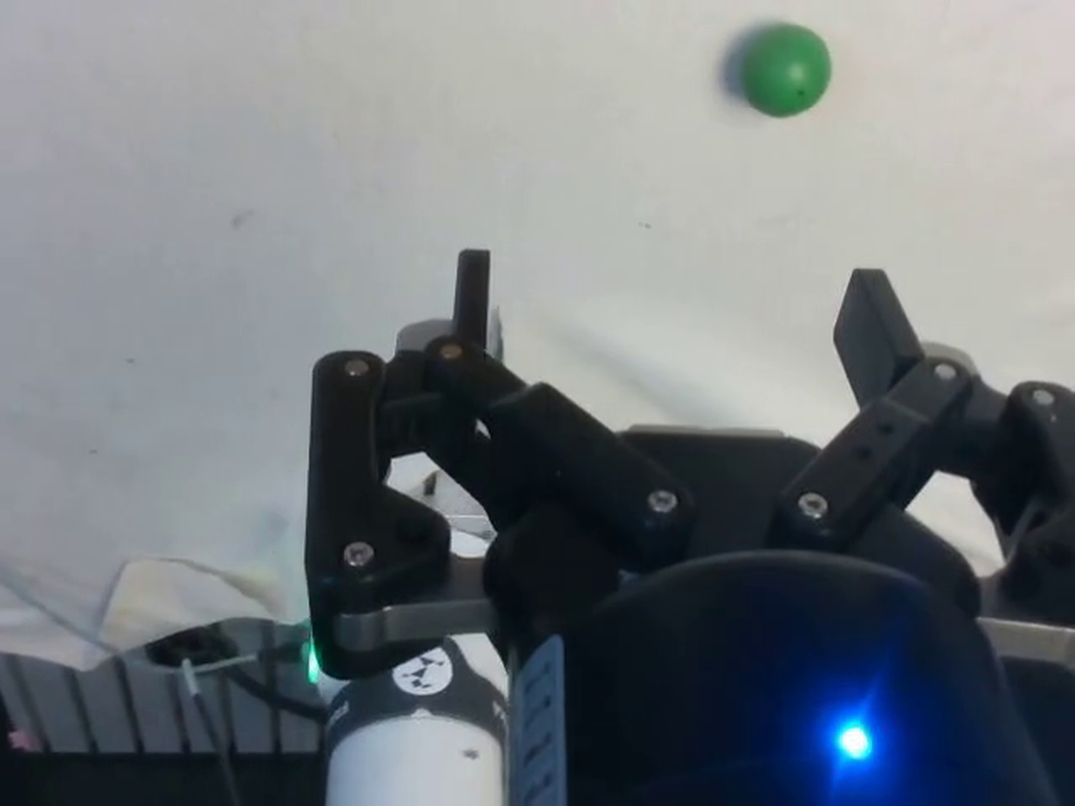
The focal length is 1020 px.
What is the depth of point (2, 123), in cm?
52.2
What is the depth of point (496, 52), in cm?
51.1
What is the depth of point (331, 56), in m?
0.508
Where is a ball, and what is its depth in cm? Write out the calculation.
Position in the image: (785, 69)
Opposite edges: (741, 69), (830, 69)
Span in the image = 830 - 741 = 89 px
Actual span ~ 4.2 cm
Depth = focal length * actual span / span in the image = 1020 * 4.2 / 89 = 48.1 cm
